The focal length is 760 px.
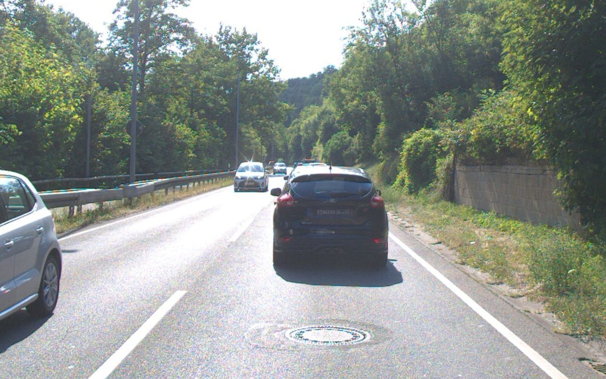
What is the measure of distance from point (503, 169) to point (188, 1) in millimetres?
40690

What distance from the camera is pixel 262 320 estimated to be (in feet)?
24.6

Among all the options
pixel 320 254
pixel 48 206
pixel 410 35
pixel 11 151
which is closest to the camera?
pixel 48 206

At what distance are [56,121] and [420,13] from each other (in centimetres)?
2982

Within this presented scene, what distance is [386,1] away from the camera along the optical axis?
169 feet

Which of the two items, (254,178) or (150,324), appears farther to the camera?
(254,178)

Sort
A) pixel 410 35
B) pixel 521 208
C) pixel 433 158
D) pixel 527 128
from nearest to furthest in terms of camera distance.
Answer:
pixel 527 128 → pixel 521 208 → pixel 433 158 → pixel 410 35

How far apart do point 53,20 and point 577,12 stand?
113 feet

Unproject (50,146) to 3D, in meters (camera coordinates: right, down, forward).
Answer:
(-8.60, -1.40, 26.28)

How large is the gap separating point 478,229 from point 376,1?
3589 cm

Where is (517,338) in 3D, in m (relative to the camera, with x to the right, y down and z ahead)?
(1.92, 1.27, 6.78)

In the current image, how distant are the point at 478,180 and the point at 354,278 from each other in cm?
1310

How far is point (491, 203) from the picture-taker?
2117 centimetres

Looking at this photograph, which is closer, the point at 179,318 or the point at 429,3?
the point at 179,318

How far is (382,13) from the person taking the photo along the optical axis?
166 ft

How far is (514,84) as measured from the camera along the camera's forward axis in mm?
13235

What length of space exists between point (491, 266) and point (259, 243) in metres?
5.12

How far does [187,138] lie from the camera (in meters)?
56.1

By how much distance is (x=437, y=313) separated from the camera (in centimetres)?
796

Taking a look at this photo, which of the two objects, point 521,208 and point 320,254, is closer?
point 320,254

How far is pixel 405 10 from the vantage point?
50.0 m

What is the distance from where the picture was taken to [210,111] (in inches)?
3003

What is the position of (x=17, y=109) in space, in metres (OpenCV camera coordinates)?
(-9.09, -2.42, 24.58)
